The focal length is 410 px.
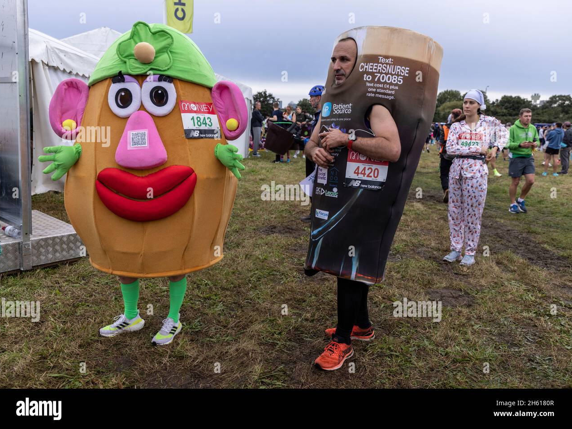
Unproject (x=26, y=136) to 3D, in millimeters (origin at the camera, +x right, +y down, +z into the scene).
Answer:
(-2546, -770, 3979)

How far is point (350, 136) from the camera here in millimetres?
2296

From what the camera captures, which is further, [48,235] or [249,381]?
[48,235]

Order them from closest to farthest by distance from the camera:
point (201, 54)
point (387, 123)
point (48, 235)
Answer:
1. point (387, 123)
2. point (201, 54)
3. point (48, 235)

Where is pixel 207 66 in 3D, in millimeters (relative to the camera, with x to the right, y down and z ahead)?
(-504, -947, 2597)

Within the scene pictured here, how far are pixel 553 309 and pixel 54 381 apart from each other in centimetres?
398

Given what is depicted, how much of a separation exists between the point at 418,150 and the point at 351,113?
452mm

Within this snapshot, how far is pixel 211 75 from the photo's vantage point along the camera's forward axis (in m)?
2.60

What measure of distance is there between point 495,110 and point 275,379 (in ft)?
192

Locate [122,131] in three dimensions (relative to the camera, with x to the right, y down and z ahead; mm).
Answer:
(-933, -474, 2316)

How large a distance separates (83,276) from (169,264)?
197 cm

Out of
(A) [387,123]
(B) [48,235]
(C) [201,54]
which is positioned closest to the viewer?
(A) [387,123]

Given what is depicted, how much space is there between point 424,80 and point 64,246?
3.79 metres

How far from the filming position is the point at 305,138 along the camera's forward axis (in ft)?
20.8

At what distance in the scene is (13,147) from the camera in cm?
410

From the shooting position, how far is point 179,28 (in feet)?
25.9

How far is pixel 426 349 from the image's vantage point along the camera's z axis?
9.73 feet

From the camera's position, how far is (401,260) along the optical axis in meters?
4.79

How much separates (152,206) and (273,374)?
131 cm

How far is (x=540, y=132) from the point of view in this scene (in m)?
25.0

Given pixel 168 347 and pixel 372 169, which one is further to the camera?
pixel 168 347

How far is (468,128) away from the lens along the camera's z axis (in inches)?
176

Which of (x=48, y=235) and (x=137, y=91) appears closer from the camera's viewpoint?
(x=137, y=91)
